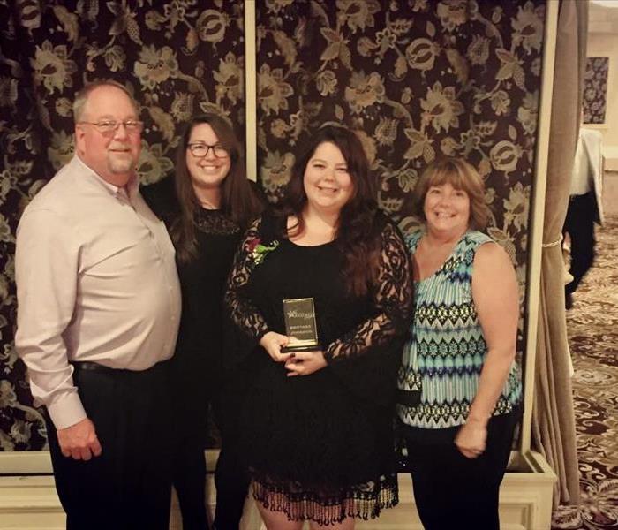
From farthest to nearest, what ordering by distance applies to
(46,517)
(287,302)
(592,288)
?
(592,288) → (46,517) → (287,302)

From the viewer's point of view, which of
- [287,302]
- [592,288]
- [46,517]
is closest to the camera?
[287,302]

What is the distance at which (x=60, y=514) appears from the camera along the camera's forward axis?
7.22ft

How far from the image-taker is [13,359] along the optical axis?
2.19m

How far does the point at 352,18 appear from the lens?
6.58 ft

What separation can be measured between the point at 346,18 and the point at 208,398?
1178 mm

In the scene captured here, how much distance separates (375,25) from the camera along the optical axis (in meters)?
2.01

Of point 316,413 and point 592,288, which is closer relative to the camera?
point 316,413

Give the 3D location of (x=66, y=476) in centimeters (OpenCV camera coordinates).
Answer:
(-66, 57, 188)

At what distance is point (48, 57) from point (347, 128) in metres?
0.88

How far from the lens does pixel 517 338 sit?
221 centimetres

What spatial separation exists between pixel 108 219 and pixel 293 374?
63 cm

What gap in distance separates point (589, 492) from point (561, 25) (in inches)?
69.6

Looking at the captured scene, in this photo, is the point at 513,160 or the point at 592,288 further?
the point at 592,288

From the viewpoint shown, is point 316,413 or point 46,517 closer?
point 316,413

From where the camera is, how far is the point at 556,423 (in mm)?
2434

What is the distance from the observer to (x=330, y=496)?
1.89m

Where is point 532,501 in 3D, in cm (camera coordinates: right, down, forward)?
(70, 74, 218)

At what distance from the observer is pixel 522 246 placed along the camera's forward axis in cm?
214

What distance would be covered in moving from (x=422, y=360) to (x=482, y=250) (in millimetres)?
339

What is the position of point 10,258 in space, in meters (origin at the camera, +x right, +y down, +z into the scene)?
(-0.91, -0.02, 2.12)

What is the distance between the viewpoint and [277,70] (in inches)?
79.7

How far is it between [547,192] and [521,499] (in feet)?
3.18
